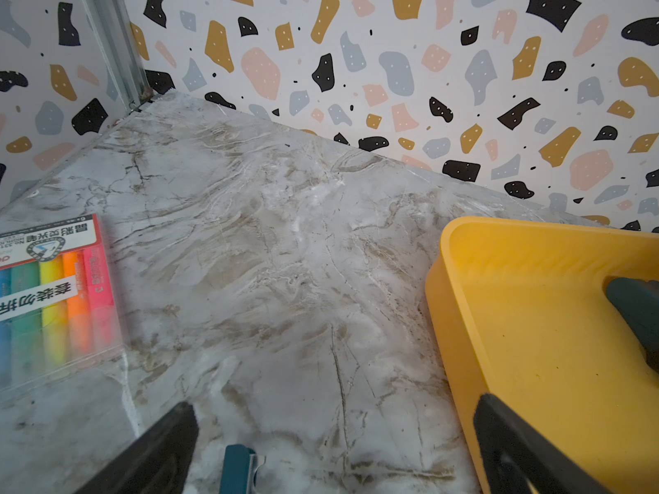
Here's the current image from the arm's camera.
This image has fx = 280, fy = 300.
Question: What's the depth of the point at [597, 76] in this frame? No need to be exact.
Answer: The point at [597, 76] sits about 0.33 metres away.

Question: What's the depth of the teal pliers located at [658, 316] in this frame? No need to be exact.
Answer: The teal pliers located at [658, 316] sits about 0.28 metres away.

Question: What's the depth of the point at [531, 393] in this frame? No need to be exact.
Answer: The point at [531, 393] sits about 0.24 metres away.

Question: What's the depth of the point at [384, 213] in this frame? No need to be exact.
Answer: The point at [384, 213] sits about 0.35 metres away.

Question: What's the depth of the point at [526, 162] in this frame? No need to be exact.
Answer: The point at [526, 162] sits about 0.41 metres away.

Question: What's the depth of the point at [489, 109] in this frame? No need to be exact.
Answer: The point at [489, 109] sits about 0.37 metres away.

